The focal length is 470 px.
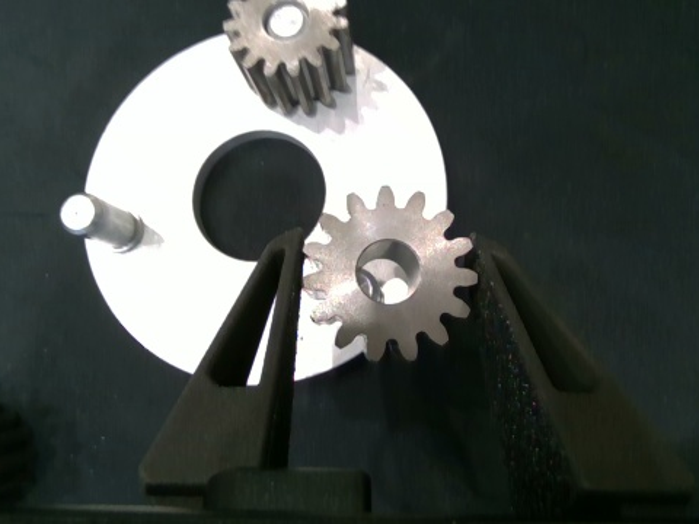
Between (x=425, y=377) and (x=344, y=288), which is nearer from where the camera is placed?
(x=344, y=288)

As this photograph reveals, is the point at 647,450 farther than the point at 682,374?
No

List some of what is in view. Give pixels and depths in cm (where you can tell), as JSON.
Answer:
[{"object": "silver-grey planetary gear", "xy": [389, 272]}, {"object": "white disc", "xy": [163, 299], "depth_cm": 17.3}]

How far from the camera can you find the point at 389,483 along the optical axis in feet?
0.53

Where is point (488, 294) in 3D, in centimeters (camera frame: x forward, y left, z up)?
(10.2, -3.0, -0.7)

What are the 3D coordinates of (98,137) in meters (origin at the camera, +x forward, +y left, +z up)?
(0.193, 0.104, 0.052)

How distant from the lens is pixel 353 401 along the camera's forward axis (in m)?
0.17

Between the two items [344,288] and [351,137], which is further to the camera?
[351,137]

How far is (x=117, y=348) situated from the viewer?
17.7cm

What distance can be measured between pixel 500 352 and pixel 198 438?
6.1 centimetres

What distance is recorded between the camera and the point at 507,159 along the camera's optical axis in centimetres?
17.8

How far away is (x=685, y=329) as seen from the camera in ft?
0.54

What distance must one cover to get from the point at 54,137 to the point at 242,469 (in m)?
0.19

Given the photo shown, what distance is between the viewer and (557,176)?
17.5cm

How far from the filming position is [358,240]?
0.11 meters

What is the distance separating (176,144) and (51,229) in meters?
0.06

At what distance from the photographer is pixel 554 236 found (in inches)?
6.77

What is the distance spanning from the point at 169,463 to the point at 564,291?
5.73 inches
